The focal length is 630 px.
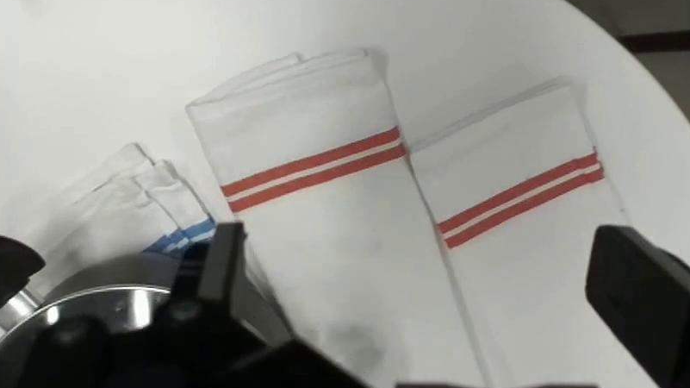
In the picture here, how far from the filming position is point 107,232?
0.513 m

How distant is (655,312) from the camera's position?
5.50 inches

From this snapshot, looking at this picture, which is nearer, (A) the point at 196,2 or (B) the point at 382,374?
(A) the point at 196,2

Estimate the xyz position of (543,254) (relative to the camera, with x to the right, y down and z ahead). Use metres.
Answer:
(0.169, 0.052, 0.557)

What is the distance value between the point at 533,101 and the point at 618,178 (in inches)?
3.92

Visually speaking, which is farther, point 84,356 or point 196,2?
point 196,2

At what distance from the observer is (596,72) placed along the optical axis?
0.527 meters

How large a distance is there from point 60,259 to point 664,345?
18.91 inches

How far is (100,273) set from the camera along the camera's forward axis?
0.454 metres

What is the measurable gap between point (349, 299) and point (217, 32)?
0.248 metres

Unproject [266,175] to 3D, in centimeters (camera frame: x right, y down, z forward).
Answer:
(-6.5, -1.5, 51.5)

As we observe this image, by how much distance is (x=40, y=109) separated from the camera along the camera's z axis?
19.26 inches

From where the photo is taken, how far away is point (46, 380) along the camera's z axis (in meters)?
0.093

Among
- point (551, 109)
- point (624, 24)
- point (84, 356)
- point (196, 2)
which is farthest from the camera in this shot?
point (624, 24)

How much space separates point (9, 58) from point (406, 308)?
15.12 inches

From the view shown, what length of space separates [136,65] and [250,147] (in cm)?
11.2

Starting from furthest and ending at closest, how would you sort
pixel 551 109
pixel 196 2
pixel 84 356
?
pixel 551 109 > pixel 196 2 > pixel 84 356

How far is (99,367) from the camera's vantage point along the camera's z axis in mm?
97

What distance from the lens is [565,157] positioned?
54.0cm

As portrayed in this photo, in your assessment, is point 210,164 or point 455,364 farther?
point 455,364

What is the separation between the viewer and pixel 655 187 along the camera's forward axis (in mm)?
551

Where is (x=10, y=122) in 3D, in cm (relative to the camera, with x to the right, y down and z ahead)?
(-26.9, -5.8, 48.9)

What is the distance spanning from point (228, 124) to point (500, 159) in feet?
0.741
